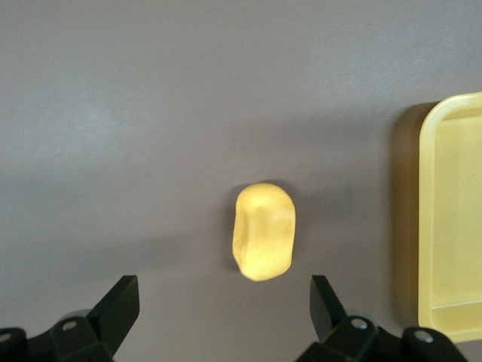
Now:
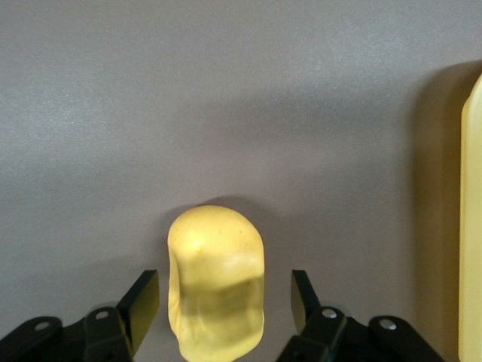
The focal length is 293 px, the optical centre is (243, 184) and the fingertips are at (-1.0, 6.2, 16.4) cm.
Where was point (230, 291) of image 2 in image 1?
[276, 231]
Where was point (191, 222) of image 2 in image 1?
[254, 190]
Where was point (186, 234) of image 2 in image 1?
[251, 198]
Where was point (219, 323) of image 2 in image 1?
[270, 251]
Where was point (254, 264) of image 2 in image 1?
[290, 217]
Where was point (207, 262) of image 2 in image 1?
[263, 213]
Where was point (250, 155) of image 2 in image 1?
[287, 155]
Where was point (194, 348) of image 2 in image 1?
[252, 265]
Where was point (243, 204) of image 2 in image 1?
[282, 184]
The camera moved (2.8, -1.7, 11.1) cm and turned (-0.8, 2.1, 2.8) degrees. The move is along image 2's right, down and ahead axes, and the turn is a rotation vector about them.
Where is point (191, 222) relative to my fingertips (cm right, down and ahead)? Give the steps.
In image 1: (254, 190)
Lens distortion: small
Without the rotation = (254, 190) rotated by (0.8, -2.1, -2.8) degrees = (243, 186)
Shift in x = 243 - 191 = 52 px
Pixels from centre = 243 - 243 = 0 px
Depth = (focal length * move right - pixels from centre * move ahead) / shift = (293 * 2.8 - 0 * 11.1) / 52 = (820.4 - 0) / 52 = 820.4 / 52 = 15.8 cm
Right of the camera = (x - centre x) * depth / focal length = (191 - 243) * 15.8 / 293 = -2.8 cm
Down from the camera = (y - centre y) * depth / focal length = (222 - 184) * 15.8 / 293 = 2.0 cm
From the fingertips = (right, down, depth) - fingertips = (-2.8, 2.0, 15.8) - (-1.0, 6.2, 16.4) = (-1.8, -4.2, -0.6) cm
Would closing now pinch that exact spot? no
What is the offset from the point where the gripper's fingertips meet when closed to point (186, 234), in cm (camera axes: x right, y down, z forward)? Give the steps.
In image 1: (251, 198)
Lens distortion: small
Without the rotation = (251, 198) rotated by (0.8, -2.1, -2.8) degrees = (241, 194)
Shift in x = 241 - 186 = 55 px
Pixels from centre = 241 - 243 = -2 px
Depth = (focal length * move right - pixels from centre * move ahead) / shift = (293 * 2.8 - (-2) * 11.1) / 55 = (820.4 - (-22.2)) / 55 = 842.6 / 55 = 15.3 cm
Right of the camera = (x - centre x) * depth / focal length = (186 - 243) * 15.3 / 293 = -3.0 cm
Down from the camera = (y - centre y) * depth / focal length = (234 - 184) * 15.3 / 293 = 2.6 cm
From the fingertips = (right, down, depth) - fingertips = (-3.0, 2.6, 15.3) - (-1.0, 6.2, 16.4) = (-2.0, -3.6, -1.1) cm
Would closing now pinch that exact spot? no
